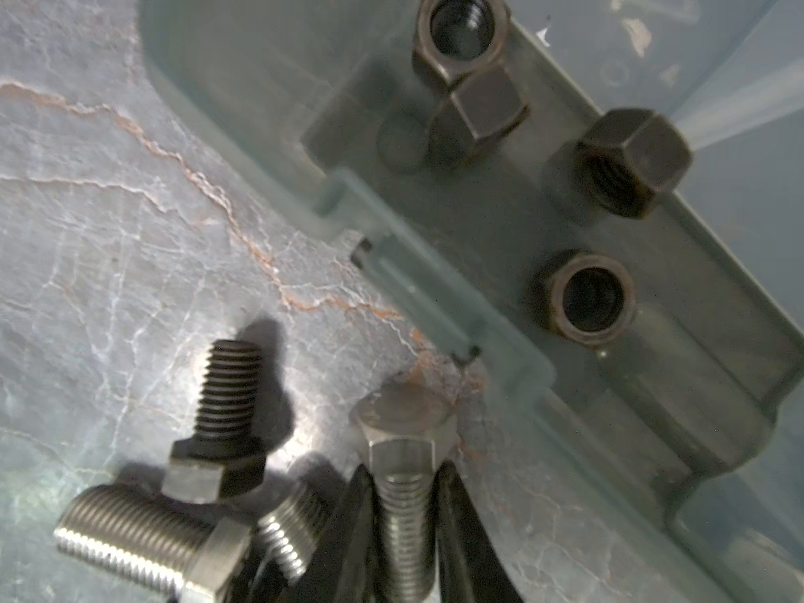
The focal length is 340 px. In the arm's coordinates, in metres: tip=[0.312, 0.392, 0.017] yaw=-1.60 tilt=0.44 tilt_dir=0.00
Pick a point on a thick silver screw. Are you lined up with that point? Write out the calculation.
Thick silver screw: at (143, 543)
Going straight down, the gripper lands at: (400, 487)
Offset right in the picture ≈ -0.067 m
Offset up in the picture ≈ -0.010 m
Picture right, in the arm's axes = (cos(yaw), sin(yaw)) = (cos(-1.60), sin(-1.60)) = (-0.029, -1.000)
Picture up, in the arm's axes = (-sin(yaw), cos(yaw)) = (1.000, -0.029)
Move = offset right · picture right + offset up · picture up = -0.067 · (-0.029, -1.000) + (-0.010) · (1.000, -0.029) = (-0.008, 0.067) m
Target = tip + move = (0.312, 0.392) + (-0.008, 0.067) = (0.304, 0.459) m
Length of the move = √((-0.008)² + 0.067²) = 0.067 m
Lined up (within 0.02 m)? 0.067 ≥ 0.02, so no
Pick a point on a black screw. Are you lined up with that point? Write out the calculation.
Black screw: at (221, 418)
Going straight down, the gripper lands at: (400, 487)
Offset right in the picture ≈ -0.044 m
Offset up in the picture ≈ 0.023 m
Picture right, in the arm's axes = (cos(yaw), sin(yaw)) = (cos(-1.60), sin(-1.60)) = (-0.029, -1.000)
Picture up, in the arm's axes = (-sin(yaw), cos(yaw)) = (1.000, -0.029)
Move = offset right · picture right + offset up · picture up = -0.044 · (-0.029, -1.000) + 0.023 · (1.000, -0.029) = (0.024, 0.043) m
Target = tip + move = (0.312, 0.392) + (0.024, 0.043) = (0.336, 0.435) m
Length of the move = √(0.024² + 0.043²) = 0.049 m
Lined up (within 0.02 m)? 0.049 ≥ 0.02, so no
